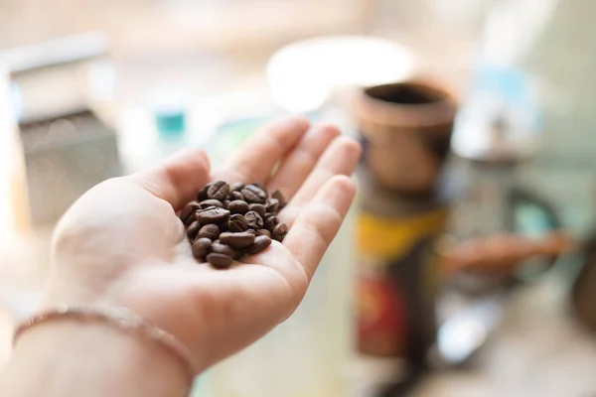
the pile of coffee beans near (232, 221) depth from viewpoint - 517 mm
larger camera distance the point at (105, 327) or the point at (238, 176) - the point at (238, 176)
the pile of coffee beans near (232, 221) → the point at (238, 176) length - 58 mm
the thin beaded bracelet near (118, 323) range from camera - 449 mm
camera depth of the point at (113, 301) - 460 mm
